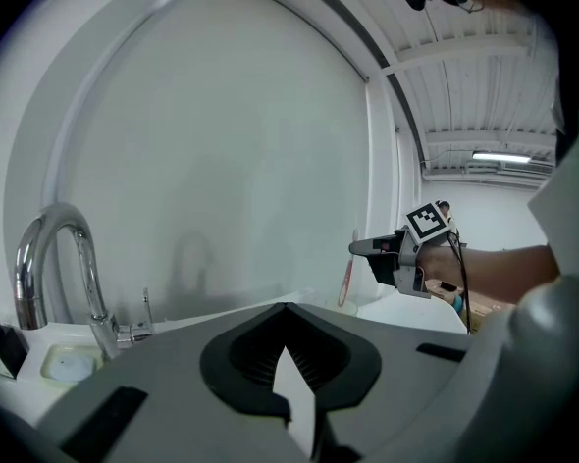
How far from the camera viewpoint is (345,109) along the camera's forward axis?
77.8 cm

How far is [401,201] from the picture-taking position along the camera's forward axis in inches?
62.37

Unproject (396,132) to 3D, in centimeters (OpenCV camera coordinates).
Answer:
(152.4, -136.9, 158.8)

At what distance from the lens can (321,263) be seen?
71.5 centimetres

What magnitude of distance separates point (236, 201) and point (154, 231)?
24.1 centimetres

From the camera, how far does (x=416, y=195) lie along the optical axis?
6.581 ft

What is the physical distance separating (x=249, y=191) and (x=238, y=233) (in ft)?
0.450

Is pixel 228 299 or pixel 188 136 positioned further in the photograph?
pixel 228 299

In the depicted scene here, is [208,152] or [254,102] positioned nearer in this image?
[208,152]

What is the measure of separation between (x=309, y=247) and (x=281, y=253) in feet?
0.509

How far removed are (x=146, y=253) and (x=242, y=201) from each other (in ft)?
0.997

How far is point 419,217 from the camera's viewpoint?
0.691 feet

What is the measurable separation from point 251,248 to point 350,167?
29.83 inches

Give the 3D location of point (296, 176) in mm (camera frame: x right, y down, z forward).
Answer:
(30, -220, 563)

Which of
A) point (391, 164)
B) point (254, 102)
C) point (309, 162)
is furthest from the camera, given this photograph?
point (391, 164)

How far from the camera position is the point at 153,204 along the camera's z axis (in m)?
0.281

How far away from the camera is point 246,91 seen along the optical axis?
0.385 metres

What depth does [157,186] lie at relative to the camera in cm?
28.2

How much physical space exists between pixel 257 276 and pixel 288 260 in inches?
5.44

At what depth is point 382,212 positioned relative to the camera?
97.8 cm

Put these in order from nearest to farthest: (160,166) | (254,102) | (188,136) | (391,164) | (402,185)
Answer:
(160,166), (188,136), (254,102), (391,164), (402,185)

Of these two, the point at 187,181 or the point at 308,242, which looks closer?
the point at 187,181

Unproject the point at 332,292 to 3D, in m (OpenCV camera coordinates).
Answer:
(0.248, 0.356, 0.812)
